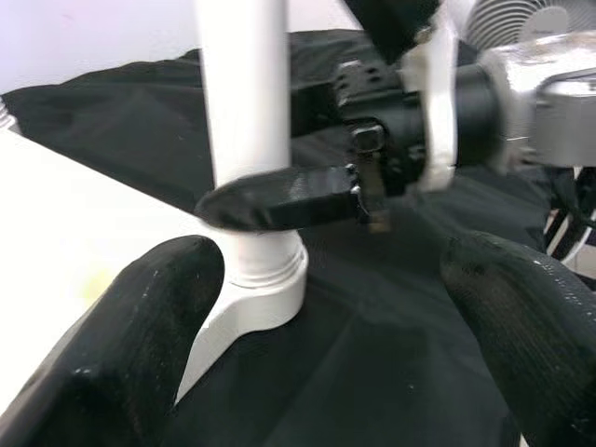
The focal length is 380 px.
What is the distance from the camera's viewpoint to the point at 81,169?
28.9cm

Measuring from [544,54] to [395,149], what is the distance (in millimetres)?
74

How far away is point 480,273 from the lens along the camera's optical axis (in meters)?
0.082

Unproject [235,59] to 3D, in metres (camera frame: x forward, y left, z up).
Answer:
(0.167, 0.029, 0.072)

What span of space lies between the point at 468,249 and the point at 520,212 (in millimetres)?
285

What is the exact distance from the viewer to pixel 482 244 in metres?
0.084

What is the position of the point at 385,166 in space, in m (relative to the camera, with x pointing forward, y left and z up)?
(0.166, -0.037, 0.025)

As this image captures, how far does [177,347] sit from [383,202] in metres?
0.106

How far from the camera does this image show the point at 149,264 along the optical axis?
0.075m

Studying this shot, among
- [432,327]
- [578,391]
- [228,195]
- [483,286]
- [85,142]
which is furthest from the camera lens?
[85,142]

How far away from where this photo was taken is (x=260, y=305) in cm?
22.3

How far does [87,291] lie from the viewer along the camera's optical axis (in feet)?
0.680

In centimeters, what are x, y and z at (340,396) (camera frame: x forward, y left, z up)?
(20.6, -2.1, -9.5)

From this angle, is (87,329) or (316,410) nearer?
(87,329)

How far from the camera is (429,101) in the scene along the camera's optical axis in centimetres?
15.6

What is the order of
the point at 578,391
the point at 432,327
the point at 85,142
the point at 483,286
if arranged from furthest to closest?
the point at 85,142 → the point at 432,327 → the point at 483,286 → the point at 578,391

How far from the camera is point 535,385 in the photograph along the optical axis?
0.065 metres

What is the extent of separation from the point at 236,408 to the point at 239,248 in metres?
0.086

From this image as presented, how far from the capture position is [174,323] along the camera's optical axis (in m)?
0.072

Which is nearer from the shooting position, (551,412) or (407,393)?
(551,412)

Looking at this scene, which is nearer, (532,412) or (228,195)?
(532,412)

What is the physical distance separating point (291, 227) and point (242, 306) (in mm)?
74

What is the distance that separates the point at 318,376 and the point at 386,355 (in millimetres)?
42
